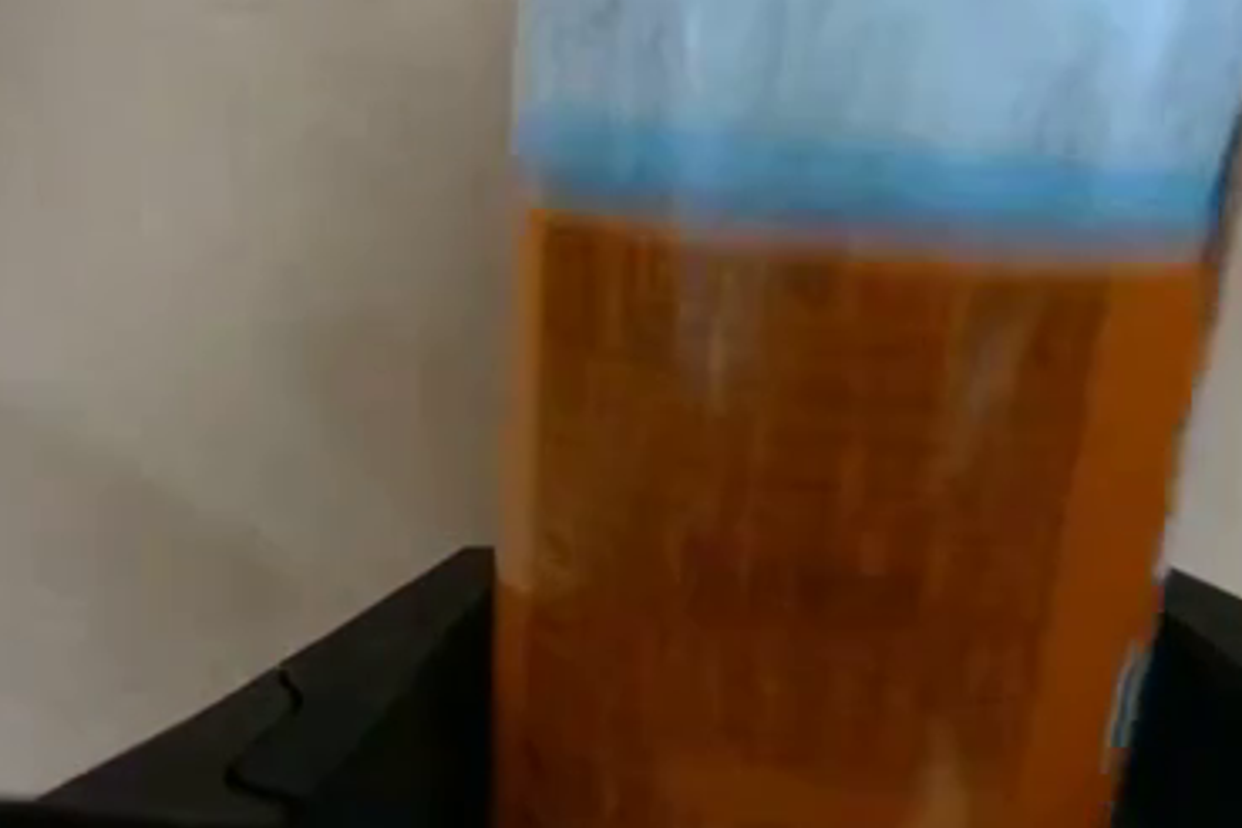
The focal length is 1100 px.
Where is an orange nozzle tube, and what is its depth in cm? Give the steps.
Position in the image: (833, 587)
Opposite edges: (519, 369), (1192, 393)
Span in pixels = √((1192 − 519)² + (393 − 369)²) = 673 px
True span ≈ 4.4 cm
Depth = focal length × true span / span in pixels = 1100 × 4.4 / 673 = 7.2 cm
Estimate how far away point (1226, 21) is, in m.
0.064
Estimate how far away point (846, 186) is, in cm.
6.2
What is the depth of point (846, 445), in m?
0.064
